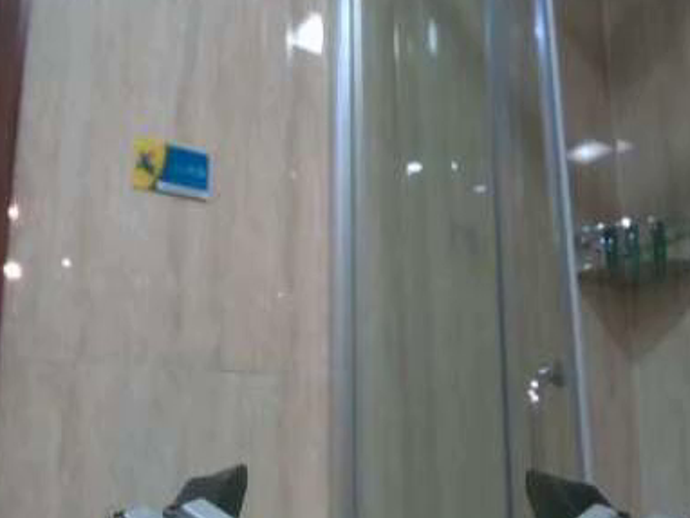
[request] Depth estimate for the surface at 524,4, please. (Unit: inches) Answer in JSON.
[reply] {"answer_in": 30}
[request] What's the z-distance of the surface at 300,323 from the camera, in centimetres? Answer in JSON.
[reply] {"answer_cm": 99}
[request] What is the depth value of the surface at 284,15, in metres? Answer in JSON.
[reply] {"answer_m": 1.09}
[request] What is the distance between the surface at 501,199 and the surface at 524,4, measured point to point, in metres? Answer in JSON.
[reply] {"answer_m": 0.20}
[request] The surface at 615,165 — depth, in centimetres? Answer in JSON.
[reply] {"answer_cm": 152}
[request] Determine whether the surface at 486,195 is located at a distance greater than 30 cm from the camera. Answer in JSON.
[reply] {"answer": true}
